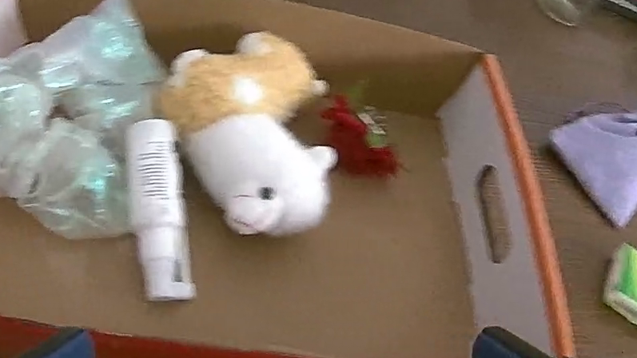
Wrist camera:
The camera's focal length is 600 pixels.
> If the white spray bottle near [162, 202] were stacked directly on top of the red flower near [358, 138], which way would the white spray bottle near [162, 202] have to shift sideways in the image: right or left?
right
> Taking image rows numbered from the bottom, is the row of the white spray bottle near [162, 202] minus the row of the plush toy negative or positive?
negative
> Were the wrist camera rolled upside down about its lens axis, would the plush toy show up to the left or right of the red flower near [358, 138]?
right
